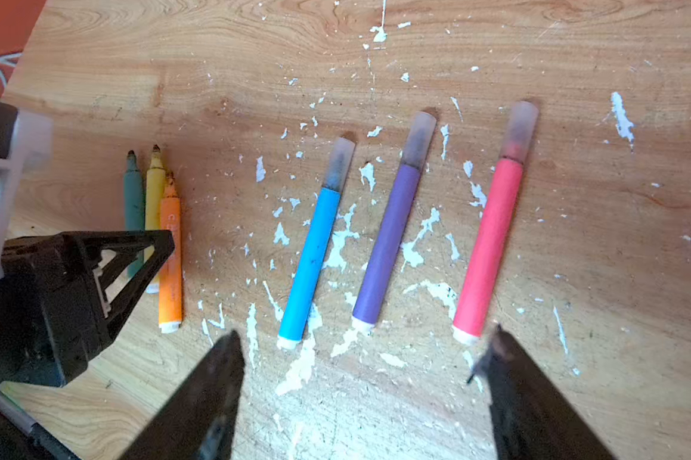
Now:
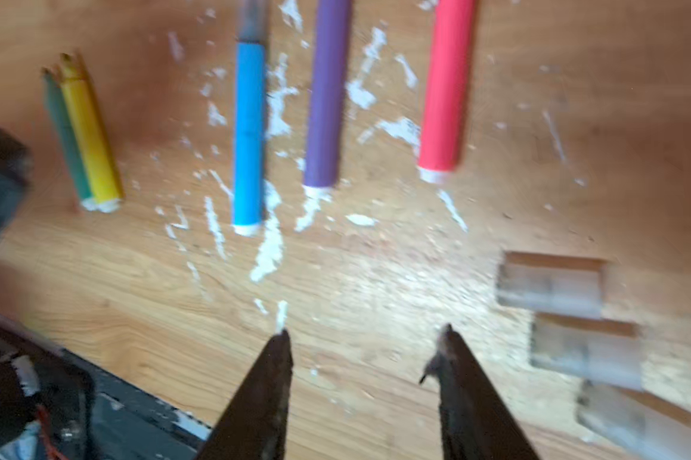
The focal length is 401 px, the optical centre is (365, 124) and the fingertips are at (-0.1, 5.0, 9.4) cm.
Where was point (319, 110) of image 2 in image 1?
[379, 259]
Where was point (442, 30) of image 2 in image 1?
[487, 228]
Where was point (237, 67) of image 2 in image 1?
[315, 205]
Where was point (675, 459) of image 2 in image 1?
out of view
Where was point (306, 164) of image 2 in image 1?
[357, 299]
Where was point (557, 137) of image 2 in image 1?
[562, 331]
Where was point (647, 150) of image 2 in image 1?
[627, 359]
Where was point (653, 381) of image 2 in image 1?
out of view
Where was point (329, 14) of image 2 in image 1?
[402, 189]
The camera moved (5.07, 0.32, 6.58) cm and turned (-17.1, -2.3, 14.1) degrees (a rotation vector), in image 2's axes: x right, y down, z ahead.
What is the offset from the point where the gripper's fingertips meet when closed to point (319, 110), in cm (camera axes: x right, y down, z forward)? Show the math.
Match in image 1: (379, 259)
Lens distortion: small
Corrected for the turn = (379, 259) rotated by (17.1, 2.3, -14.1) degrees = (411, 127)
Shift in x = 411 - 319 = 92 px
Pixels from centre = 411 - 365 = 46 px
Depth = (focal length × move right - pixels from centre × move ahead) / shift = (401 × 5.07 - 46 × 6.58) / 92 = (2033.07 - 302.68) / 92 = 1730.39 / 92 = 18.8 cm
Right of the camera = (x - centre x) × depth / focal length = (319 - 365) × 18.8 / 401 = -2.2 cm
Down from the camera = (y - centre y) × depth / focal length = (110 - 124) × 18.8 / 401 = -0.7 cm
Offset = (right, down, depth) - fingertips = (-2.2, -0.7, 18.8) - (-0.1, 5.0, 9.4) = (-2.1, -5.7, 9.4) cm
Between the fingers? no
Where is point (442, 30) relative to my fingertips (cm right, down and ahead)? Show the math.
Match in image 1: (487, 228)
Lens distortion: small
Corrected for the turn = (487, 228) rotated by (17.1, 2.3, -14.1) degrees = (509, 73)
Shift in x = 509 - 442 = 67 px
Pixels from centre = 509 - 365 = 144 px
Depth = (focal length × move right - pixels from centre × move ahead) / shift = (401 × 5.07 - 144 × 6.58) / 67 = (2033.07 - 947.52) / 67 = 1085.55 / 67 = 16.2 cm
Right of the camera ≈ 3.1 cm
Down from the camera ≈ -3.6 cm
Offset = (right, down, depth) - fingertips = (3.1, -3.6, 16.2) - (-0.1, 5.0, 9.4) = (3.2, -8.6, 6.8) cm
Between the fingers? no
